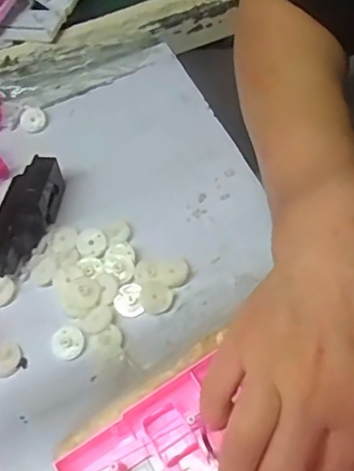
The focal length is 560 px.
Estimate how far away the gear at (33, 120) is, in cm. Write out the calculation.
Endpoints: (18, 120), (47, 120)
Actual size: about 2.7 cm
Size in the image = 47 - 18 = 29 px
Distance = focal length * actual size / size in the image = 560 * 2.7 / 29 = 52.1 cm
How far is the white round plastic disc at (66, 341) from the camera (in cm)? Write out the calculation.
Endpoints: (68, 325), (68, 361)
Actual size: about 2.5 cm
Size in the image = 361 - 325 = 36 px
Distance = focal length * actual size / size in the image = 560 * 2.5 / 36 = 38.9 cm
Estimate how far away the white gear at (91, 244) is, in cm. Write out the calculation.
Endpoints: (75, 242), (107, 242)
Actual size: about 2.5 cm
Size in the image = 107 - 75 = 32 px
Distance = focal length * actual size / size in the image = 560 * 2.5 / 32 = 43.8 cm
